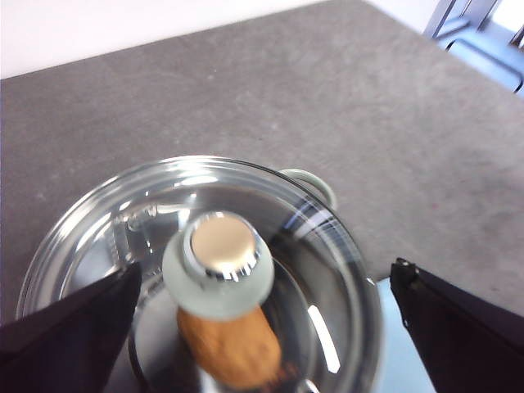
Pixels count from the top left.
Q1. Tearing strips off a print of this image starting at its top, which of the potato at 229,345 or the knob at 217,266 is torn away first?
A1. the knob

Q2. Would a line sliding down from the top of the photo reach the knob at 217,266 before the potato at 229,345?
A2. yes

